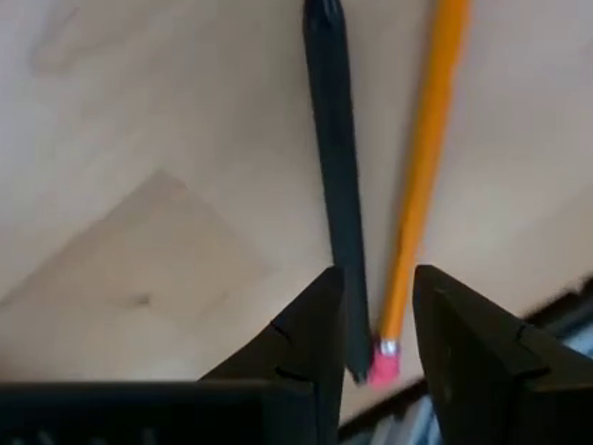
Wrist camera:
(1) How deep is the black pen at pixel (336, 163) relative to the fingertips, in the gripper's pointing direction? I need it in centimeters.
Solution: 3.0 centimeters
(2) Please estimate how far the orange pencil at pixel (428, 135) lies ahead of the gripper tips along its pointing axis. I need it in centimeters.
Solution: 3.3 centimeters
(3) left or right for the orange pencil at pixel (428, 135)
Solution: right
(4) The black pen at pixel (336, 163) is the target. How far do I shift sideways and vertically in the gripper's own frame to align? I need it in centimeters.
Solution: left 1.0 centimeters, up 2.3 centimeters
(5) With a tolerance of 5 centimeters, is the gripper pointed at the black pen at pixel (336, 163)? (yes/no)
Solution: yes
